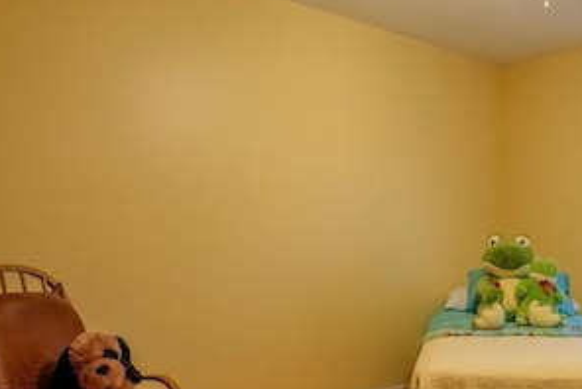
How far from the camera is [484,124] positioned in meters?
4.42

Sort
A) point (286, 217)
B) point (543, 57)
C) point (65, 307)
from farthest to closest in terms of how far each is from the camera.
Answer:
point (543, 57)
point (286, 217)
point (65, 307)

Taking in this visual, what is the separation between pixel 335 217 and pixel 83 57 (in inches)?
61.4

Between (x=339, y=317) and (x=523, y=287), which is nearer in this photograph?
(x=523, y=287)

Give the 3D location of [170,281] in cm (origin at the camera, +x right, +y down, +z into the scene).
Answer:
(-57, 45, 308)

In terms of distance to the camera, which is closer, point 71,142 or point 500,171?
point 71,142

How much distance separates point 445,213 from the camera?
4.17m

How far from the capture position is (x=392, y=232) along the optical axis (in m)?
3.89

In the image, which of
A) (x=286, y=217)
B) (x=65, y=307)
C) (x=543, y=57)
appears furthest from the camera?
(x=543, y=57)

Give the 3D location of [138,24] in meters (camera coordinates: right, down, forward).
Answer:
(-0.69, -0.80, 3.11)

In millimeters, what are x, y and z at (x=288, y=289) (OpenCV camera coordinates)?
(3, 564, 3442)

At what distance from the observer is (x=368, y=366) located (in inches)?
146

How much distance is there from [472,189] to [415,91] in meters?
0.90

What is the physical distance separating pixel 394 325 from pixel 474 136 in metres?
1.61

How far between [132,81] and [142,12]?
1.12ft

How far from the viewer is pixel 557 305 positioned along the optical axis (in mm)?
2934

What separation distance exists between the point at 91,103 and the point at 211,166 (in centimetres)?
61

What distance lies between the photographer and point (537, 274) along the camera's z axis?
303 centimetres

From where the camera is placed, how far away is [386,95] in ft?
12.9

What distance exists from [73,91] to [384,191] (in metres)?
1.88

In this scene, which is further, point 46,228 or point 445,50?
point 445,50

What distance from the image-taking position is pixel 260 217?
3378 mm

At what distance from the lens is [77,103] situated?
9.67ft
